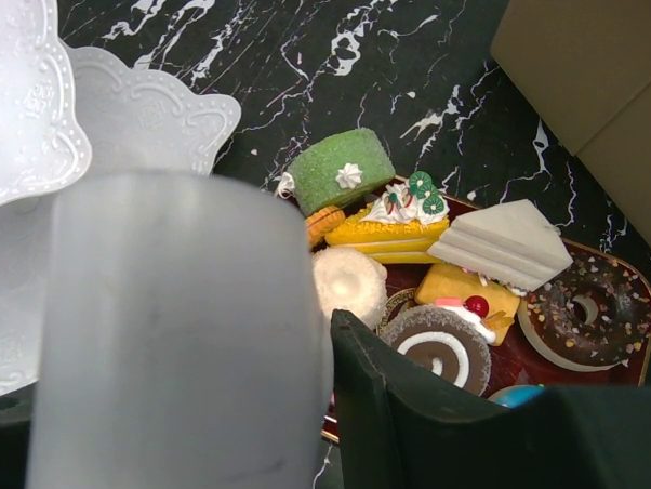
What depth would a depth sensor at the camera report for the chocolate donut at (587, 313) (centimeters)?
26.8 cm
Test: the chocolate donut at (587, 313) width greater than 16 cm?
nope
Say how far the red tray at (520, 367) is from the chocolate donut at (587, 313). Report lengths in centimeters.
4.8 cm
